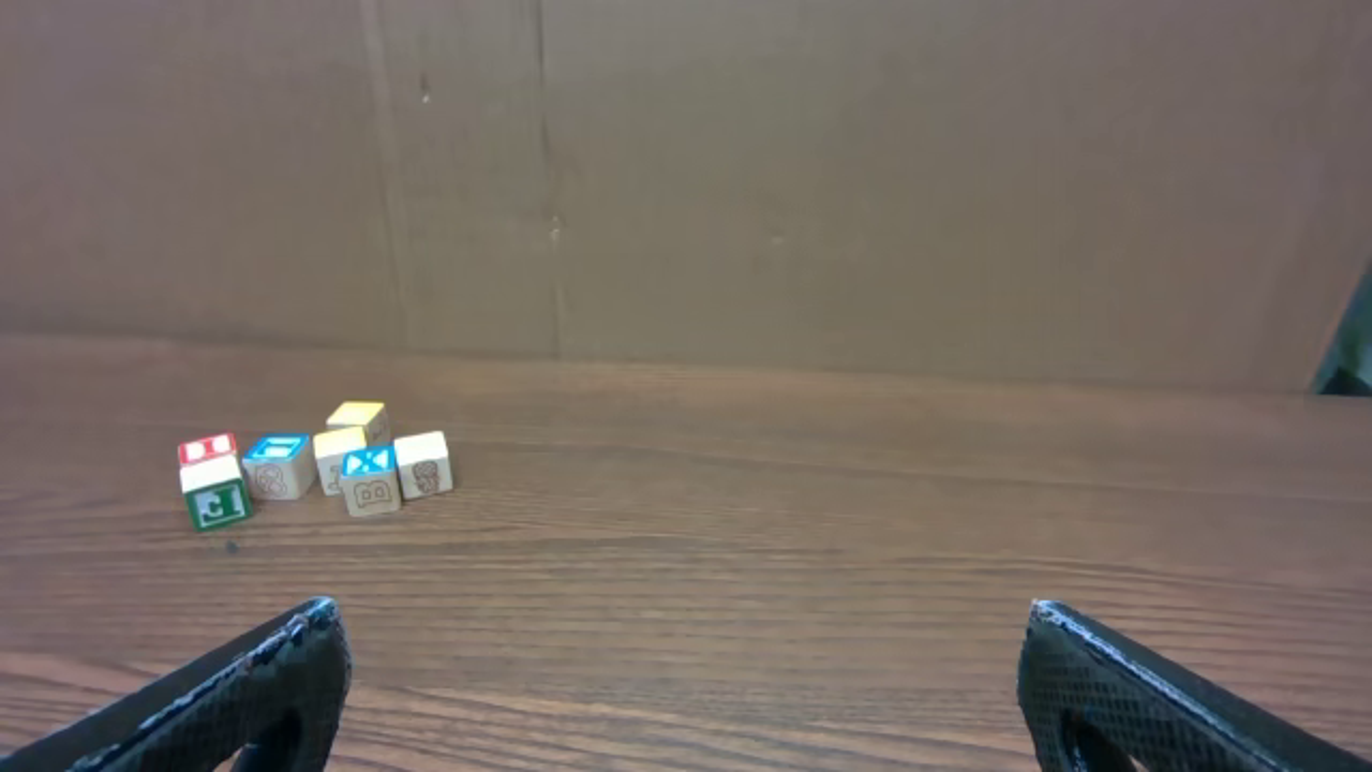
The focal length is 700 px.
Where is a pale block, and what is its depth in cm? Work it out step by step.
Pixel: (369, 481)
Edges: (364, 449), (374, 512)
Size in the image = √((374 − 364)² + (512 − 449)²) = 64 px
Physical size ≈ 4.0 cm
Distance from the camera = focal length × physical size ÷ size in the image = 700 × 4.0 ÷ 64 = 43.8 cm
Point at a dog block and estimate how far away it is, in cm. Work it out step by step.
Pixel: (421, 449)
Edges: (417, 436), (429, 493)
Size in the image = √((429 − 417)² + (493 − 436)²) = 58 px
Physical size ≈ 3.7 cm
Distance from the camera = focal length × physical size ÷ size in the image = 700 × 3.7 ÷ 58 = 44.7 cm
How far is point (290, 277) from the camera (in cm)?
64.9
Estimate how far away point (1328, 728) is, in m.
0.298
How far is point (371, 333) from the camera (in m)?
0.663
